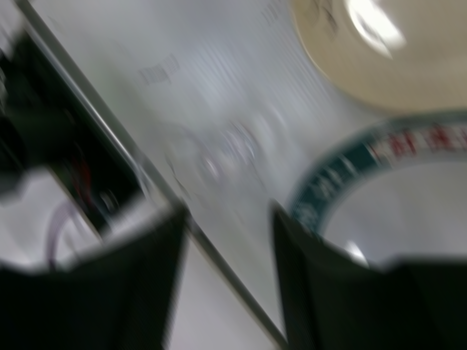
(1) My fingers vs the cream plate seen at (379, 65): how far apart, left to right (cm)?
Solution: Right 8.6 centimetres
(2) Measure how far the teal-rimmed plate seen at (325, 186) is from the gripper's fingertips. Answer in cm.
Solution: Roughly 7.5 centimetres
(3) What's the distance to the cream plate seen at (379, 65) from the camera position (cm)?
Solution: Roughly 16.3 centimetres
